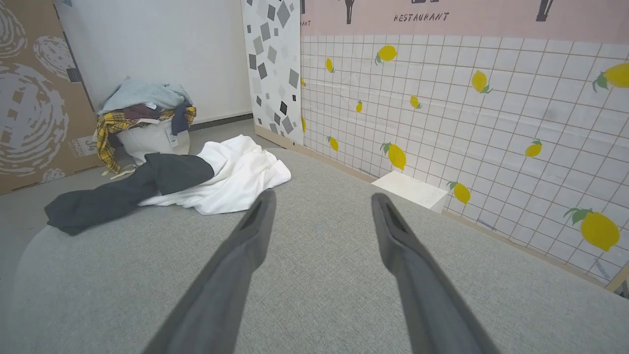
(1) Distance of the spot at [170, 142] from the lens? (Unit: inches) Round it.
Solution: Roughly 55 inches.
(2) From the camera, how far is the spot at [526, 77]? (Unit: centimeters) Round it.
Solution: Roughly 61 centimeters.
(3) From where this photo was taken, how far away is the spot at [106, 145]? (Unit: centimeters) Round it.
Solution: Roughly 127 centimeters.
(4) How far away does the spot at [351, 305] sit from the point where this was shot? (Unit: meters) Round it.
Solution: Roughly 0.23 meters.
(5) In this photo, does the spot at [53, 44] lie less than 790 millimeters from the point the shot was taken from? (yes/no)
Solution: No.
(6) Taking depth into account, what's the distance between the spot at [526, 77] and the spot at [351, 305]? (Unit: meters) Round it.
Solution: Roughly 0.74 meters.
